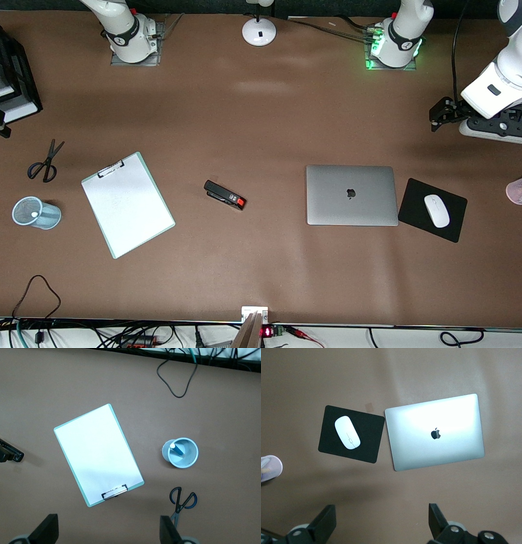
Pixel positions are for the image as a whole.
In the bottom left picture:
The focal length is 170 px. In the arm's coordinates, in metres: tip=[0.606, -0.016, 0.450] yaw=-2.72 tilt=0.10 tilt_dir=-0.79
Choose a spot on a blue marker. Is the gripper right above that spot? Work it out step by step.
Blue marker: pixel (177, 449)
Where the gripper would land: (122, 470)
Offset right in the picture: about 0.170 m
Offset up in the picture: about 0.073 m
Picture right, in the arm's axes = (cos(yaw), sin(yaw)) = (cos(-2.72), sin(-2.72)) = (-0.912, -0.409)
Picture up, in the arm's axes = (-sin(yaw), cos(yaw)) = (0.409, -0.912)
Move = offset right * picture right + offset up * picture up = 0.170 * (-0.912, -0.409) + 0.073 * (0.409, -0.912) = (-0.125, -0.136) m
New position = tip + move = (0.606, -0.016) + (-0.125, -0.136) = (0.481, -0.152) m
Length of the move = sqrt((-0.125)^2 + (-0.136)^2) = 0.185 m
Lined up (within 0.02 m)? 0.185 >= 0.02, so no
